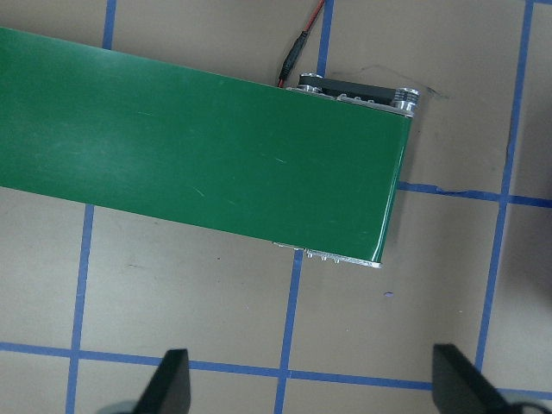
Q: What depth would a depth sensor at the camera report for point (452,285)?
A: Depth: 19.0 inches.
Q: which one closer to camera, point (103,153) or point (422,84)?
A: Closer: point (103,153)
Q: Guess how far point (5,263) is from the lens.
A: It's roughly 17.8 inches from the lens.
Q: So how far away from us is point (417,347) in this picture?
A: Close to 19.1 inches.
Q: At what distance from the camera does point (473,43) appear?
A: Point (473,43) sits about 18.4 inches away.
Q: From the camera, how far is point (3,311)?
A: Roughly 17.9 inches from the viewpoint.
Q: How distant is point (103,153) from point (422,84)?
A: The distance is about 14.1 inches.
